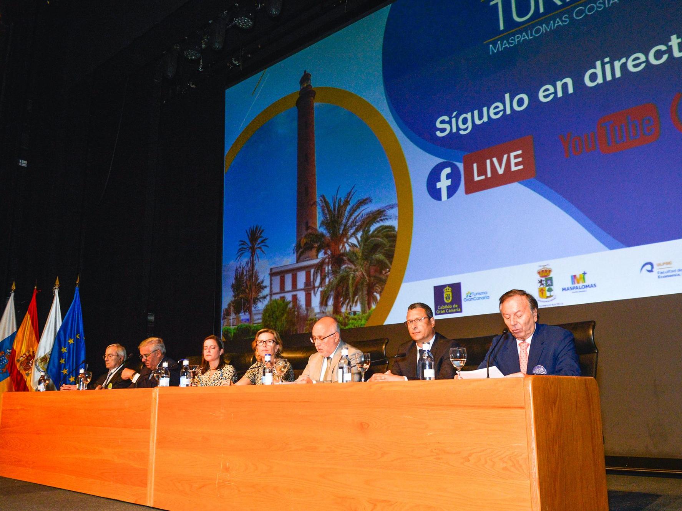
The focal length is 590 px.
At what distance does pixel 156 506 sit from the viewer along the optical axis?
2352mm

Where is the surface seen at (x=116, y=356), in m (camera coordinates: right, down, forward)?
(-1.64, 0.74, 4.25)

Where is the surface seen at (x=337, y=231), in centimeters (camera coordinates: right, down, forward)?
(-3, -19, 471)

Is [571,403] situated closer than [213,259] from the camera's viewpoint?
Yes

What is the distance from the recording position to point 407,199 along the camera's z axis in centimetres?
433

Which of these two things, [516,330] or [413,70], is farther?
[413,70]

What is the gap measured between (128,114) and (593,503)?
652 centimetres

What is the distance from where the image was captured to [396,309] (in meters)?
4.28

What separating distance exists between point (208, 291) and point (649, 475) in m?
3.95

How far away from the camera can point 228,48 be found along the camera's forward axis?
5.91 m

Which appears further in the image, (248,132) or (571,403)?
(248,132)

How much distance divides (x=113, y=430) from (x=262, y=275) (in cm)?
267

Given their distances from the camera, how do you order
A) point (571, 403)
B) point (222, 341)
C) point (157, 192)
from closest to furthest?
point (571, 403), point (222, 341), point (157, 192)

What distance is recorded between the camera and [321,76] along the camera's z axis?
202 inches

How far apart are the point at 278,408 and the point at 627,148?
2.58 meters

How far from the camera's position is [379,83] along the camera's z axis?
467cm

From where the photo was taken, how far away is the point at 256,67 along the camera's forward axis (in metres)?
5.69

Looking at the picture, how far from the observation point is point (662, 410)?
3196mm

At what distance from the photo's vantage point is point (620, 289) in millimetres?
3319

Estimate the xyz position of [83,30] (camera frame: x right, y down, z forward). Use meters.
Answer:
(-2.88, -2.53, 6.54)

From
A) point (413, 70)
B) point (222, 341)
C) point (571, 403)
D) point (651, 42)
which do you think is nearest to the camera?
point (571, 403)

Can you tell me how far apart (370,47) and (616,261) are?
8.58ft

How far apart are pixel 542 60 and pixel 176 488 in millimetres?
3282
